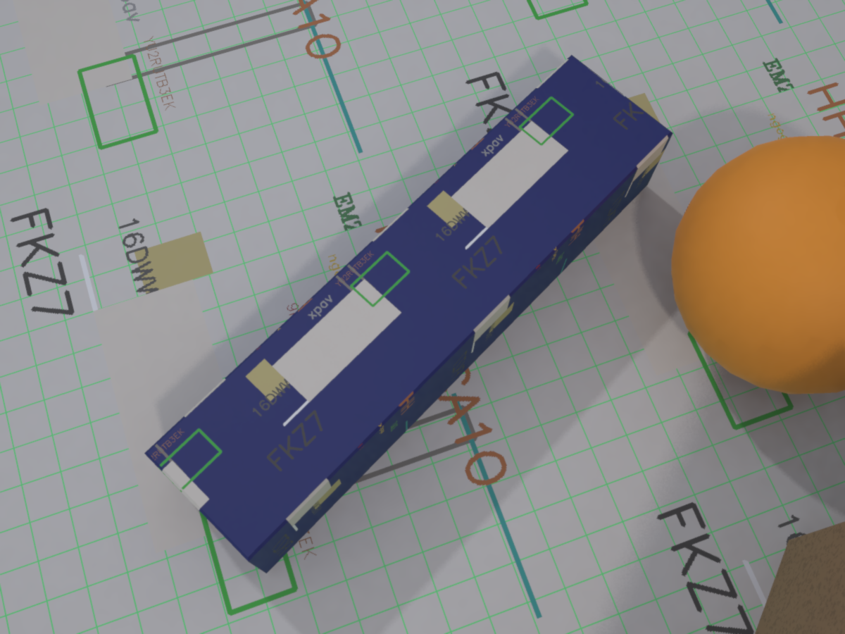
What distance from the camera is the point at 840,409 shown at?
31.0 cm

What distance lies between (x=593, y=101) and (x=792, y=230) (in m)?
0.082

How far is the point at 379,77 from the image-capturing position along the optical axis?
0.351 meters

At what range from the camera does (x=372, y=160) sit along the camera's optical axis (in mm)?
339

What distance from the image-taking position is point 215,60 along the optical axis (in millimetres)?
353

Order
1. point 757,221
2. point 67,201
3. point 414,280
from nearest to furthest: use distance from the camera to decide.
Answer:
point 757,221
point 414,280
point 67,201

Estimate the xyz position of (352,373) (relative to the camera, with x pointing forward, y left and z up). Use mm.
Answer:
(274, 20, -16)

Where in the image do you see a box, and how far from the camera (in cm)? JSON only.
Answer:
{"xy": [409, 314], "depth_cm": 28.0}

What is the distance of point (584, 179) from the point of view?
0.297 m

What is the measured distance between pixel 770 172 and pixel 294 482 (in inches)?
6.23

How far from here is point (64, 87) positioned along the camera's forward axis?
1.142ft

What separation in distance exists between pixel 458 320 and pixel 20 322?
14.9 centimetres

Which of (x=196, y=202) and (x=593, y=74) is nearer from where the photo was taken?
(x=593, y=74)

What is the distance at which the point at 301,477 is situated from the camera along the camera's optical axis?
0.863ft

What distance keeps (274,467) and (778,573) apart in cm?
15.7

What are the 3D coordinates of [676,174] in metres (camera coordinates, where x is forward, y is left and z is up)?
(0.339, -0.091, 0.051)

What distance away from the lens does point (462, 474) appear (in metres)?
0.301

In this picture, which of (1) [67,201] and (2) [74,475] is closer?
(2) [74,475]
